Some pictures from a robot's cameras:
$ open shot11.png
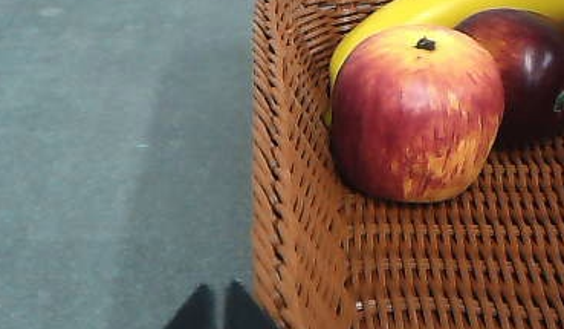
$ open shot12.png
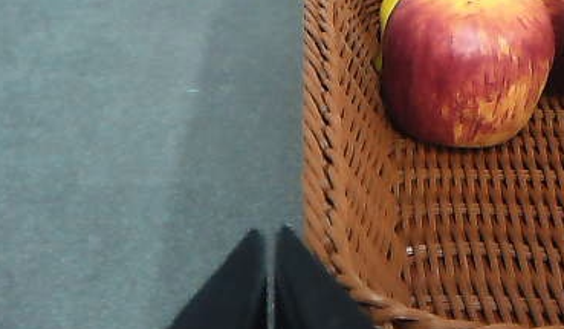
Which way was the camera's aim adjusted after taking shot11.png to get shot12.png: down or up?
Down.
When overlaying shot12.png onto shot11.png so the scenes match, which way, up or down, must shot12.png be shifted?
Down.
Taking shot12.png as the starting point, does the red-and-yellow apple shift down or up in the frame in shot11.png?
Down.
